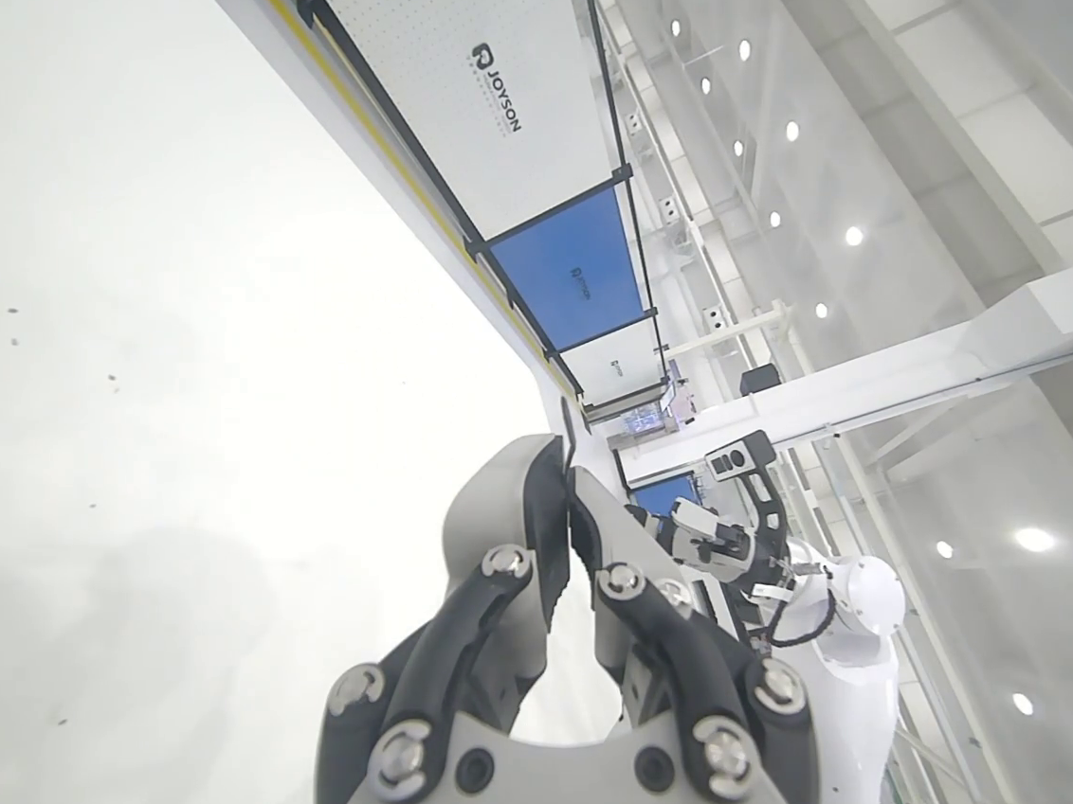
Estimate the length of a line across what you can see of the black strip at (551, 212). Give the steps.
Actual size ≈ 79.0 cm
Edges: (490, 247), (630, 169)
Size in pixels = √((630 − 490)² + (247 − 169)²) = 160 px
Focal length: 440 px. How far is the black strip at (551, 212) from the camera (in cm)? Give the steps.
Distance from the camera = focal length × actual size ÷ size in pixels = 440 × 79.0 ÷ 160 = 217.2 cm
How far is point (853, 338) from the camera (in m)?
3.998
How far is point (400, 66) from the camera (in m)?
1.540
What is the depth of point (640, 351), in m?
3.310
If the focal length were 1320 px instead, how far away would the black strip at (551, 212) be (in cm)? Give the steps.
Distance from the camera = focal length × actual size ÷ size in pixels = 1320 × 79.0 ÷ 160 = 651.8 cm
